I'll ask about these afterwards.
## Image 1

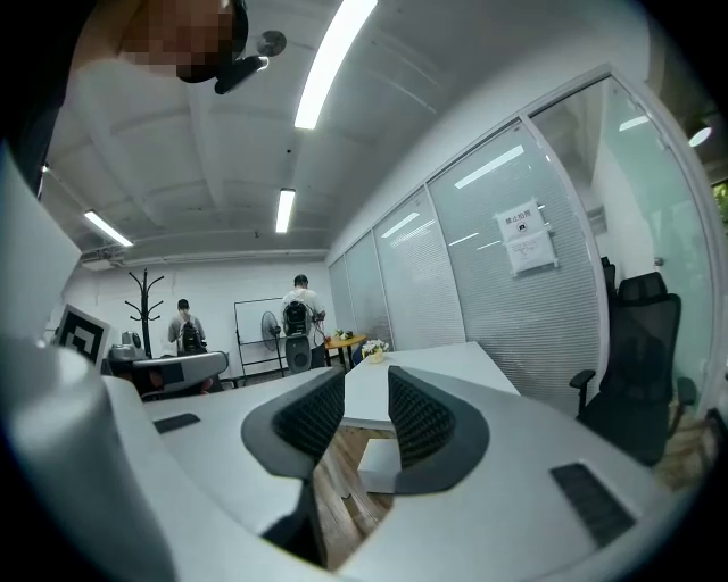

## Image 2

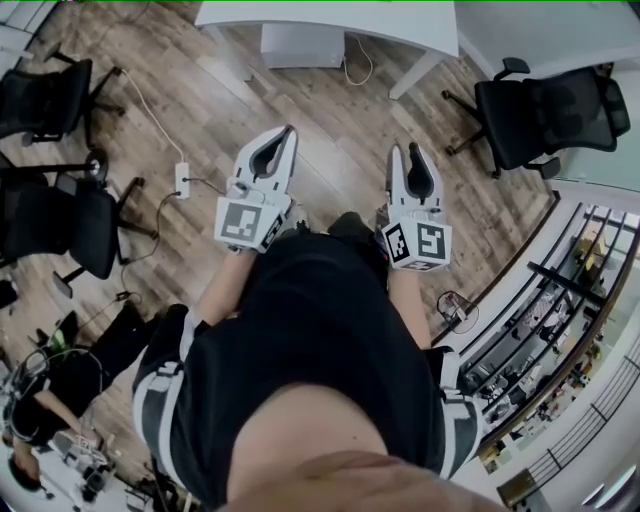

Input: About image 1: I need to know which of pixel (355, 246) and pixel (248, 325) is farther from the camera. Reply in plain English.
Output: Pixel (248, 325) is further.
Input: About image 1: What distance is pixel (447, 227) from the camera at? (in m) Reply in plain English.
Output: I'd estimate 1.66 m.
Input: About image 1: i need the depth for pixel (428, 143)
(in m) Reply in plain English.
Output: It's about 1.64 m away.
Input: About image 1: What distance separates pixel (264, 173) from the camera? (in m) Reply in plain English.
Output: It's roughly 2.85 m from the lens.
